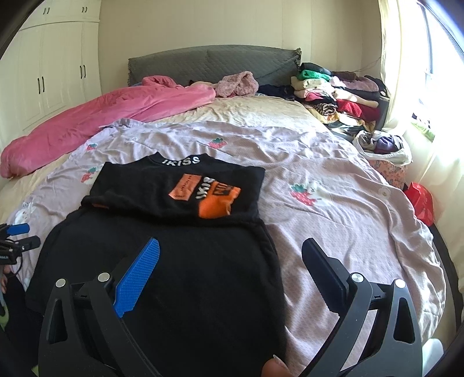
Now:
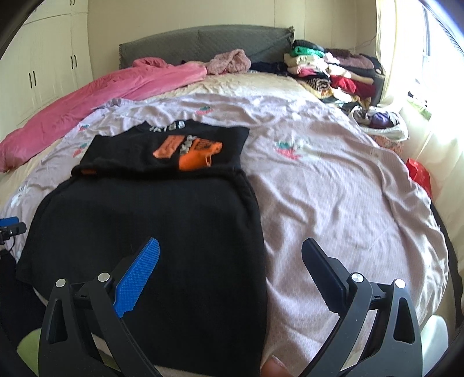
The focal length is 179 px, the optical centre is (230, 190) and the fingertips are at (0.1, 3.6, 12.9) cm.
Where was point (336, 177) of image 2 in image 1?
[348, 222]
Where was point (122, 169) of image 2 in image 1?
[138, 210]
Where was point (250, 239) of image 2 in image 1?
[273, 294]
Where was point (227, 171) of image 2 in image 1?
[247, 222]
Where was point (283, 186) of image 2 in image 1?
[300, 238]
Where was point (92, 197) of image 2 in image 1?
[107, 238]
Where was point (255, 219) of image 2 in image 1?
[277, 274]
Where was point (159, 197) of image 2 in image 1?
[180, 246]
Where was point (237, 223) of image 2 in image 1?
[261, 279]
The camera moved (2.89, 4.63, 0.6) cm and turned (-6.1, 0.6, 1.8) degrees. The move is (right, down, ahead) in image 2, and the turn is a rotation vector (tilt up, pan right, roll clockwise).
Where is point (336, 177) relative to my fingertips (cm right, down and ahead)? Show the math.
Same point in image 1: (348, 222)
Lens distortion: too large to triangulate
Depth ~ 27.0 cm
Right of the camera ~ 18.5 cm
Down from the camera ~ -2.3 cm
From the fingertips = (right, down, depth) - fingertips = (18.5, -2.3, 27.0) - (0.1, 3.6, 12.9) = (18.4, -5.9, 14.1) cm
Would closing now pinch that exact spot? no
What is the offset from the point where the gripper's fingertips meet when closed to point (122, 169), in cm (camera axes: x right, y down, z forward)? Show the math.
Same point in image 1: (138, 210)
Lens distortion: too large to triangulate
Depth ~ 26.7 cm
Right of the camera ~ -18.7 cm
Down from the camera ~ -3.7 cm
From the fingertips = (right, down, depth) - fingertips = (-18.7, -3.7, 26.7) - (0.1, 3.6, 12.9) = (-18.8, -7.3, 13.8) cm
Would closing now pinch that exact spot? no
